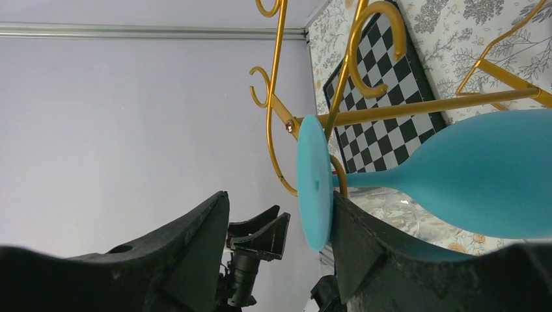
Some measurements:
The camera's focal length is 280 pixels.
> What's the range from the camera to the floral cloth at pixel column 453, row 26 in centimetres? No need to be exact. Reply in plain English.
The camera sees the floral cloth at pixel column 453, row 26 at a depth of 43 cm.
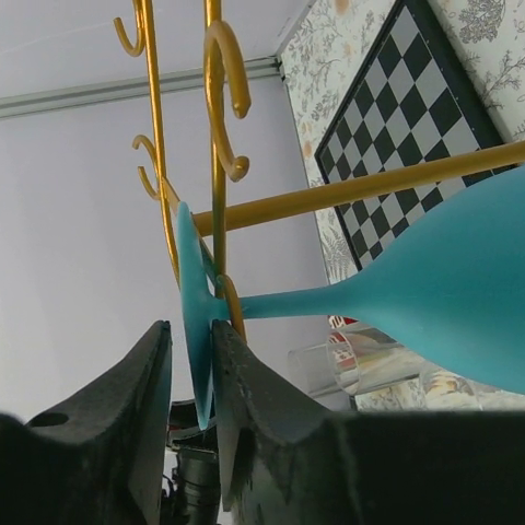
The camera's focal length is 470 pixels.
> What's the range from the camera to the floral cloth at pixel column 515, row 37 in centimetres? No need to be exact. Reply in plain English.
The camera sees the floral cloth at pixel column 515, row 37 at a depth of 40 cm.
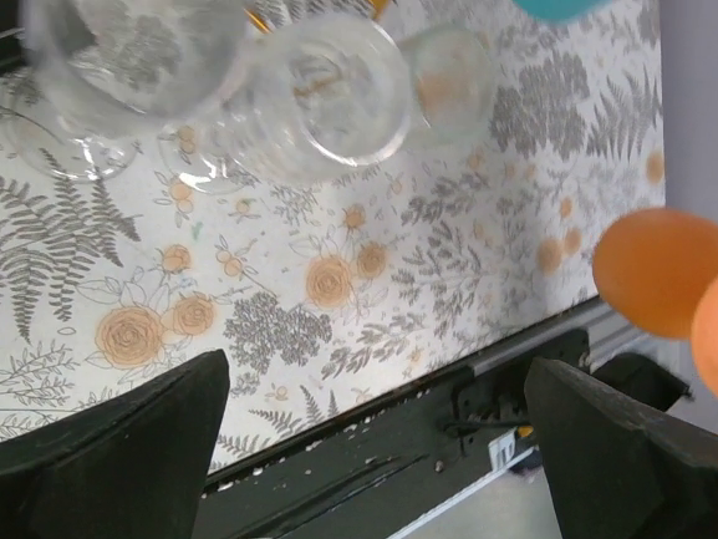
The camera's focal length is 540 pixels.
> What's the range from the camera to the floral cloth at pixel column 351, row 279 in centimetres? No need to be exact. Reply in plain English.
The camera sees the floral cloth at pixel column 351, row 279 at a depth of 43 cm.
